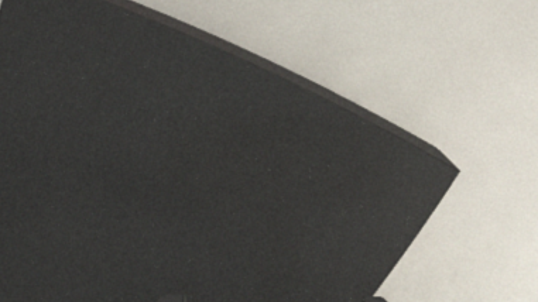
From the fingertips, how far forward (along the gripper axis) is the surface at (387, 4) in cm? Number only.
7.6
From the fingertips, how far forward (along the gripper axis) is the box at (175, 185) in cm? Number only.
3.4
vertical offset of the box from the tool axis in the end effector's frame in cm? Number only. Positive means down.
-3.0
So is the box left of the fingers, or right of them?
left
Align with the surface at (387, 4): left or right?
right
